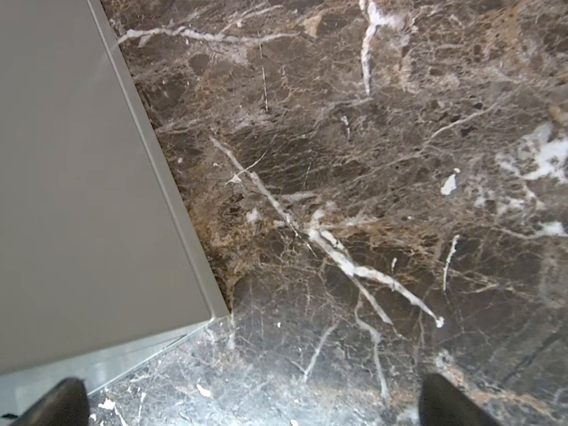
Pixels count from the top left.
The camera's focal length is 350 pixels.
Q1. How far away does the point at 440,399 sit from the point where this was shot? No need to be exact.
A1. About 9 cm.

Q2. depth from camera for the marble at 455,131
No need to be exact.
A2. About 20 cm.

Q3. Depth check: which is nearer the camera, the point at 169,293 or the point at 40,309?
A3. The point at 40,309.

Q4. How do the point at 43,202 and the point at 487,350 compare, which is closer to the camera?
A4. The point at 43,202.

